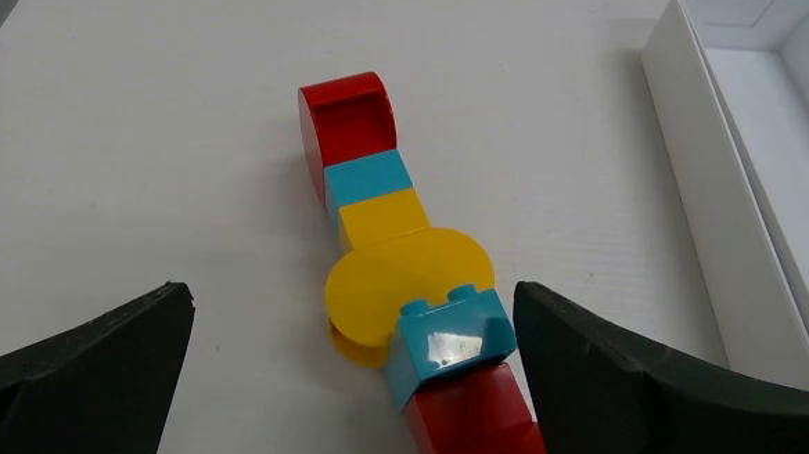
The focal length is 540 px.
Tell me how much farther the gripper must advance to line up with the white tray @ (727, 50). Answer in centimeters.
The white tray @ (727, 50) lies ahead of the gripper tips, along the gripper axis, by 20.2 cm.
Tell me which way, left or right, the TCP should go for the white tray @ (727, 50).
Relative to the gripper, the white tray @ (727, 50) is on the right.
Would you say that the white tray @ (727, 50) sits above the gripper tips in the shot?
Yes.
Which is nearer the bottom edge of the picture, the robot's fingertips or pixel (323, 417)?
Pixel (323, 417) is closer to the bottom edge than the robot's fingertips.
